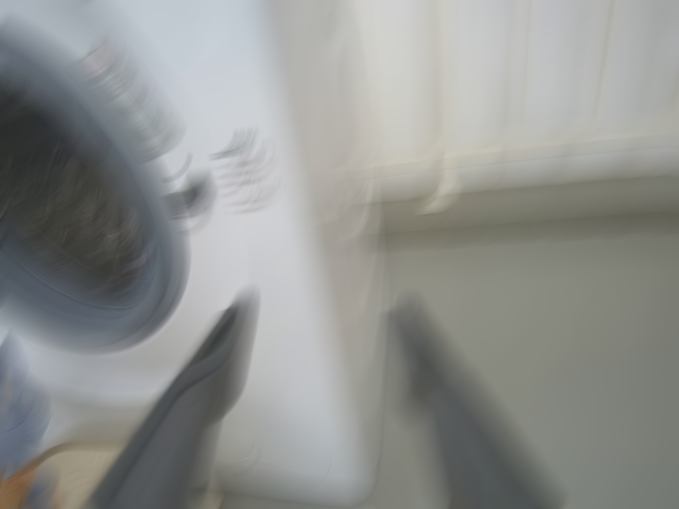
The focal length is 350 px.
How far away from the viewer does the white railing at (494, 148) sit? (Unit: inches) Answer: 37.6 in
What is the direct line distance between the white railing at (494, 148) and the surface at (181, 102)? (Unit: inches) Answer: 36.3 in
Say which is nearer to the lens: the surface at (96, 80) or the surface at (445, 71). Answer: the surface at (96, 80)
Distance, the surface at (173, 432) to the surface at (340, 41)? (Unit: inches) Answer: 16.6 in
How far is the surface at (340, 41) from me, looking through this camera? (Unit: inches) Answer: 15.0 in
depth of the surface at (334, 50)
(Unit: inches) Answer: 13.8 in
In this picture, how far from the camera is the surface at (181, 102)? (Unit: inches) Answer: 8.5 in
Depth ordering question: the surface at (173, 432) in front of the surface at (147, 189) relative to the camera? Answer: yes
